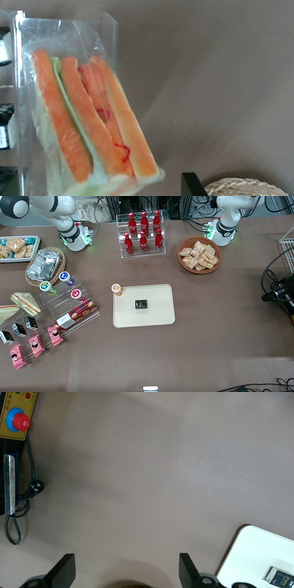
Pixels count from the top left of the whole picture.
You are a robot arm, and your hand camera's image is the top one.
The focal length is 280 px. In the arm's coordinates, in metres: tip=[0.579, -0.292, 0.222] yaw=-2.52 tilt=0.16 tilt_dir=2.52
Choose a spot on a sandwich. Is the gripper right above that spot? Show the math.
Sandwich: at (92, 137)
Spot straight below the gripper: (102, 176)
Error right in the picture ≈ -0.005 m
Error up in the picture ≈ 0.018 m
Picture right, in the arm's axes = (cos(yaw), sin(yaw)) = (cos(-2.52), sin(-2.52)) = (-0.813, -0.582)
Picture up, in the arm's axes = (-sin(yaw), cos(yaw)) = (0.582, -0.813)
Move = error right × picture right + error up × picture up = -0.005 × (-0.813, -0.582) + 0.018 × (0.582, -0.813) = (0.015, -0.012) m
Goal = tip + move = (0.579, -0.292) + (0.015, -0.012) = (0.594, -0.304) m
Distance to move = √(0.015² + (-0.012)²) = 0.019 m
Lined up (within 0.02 m)? 0.019 < 0.02, so yes
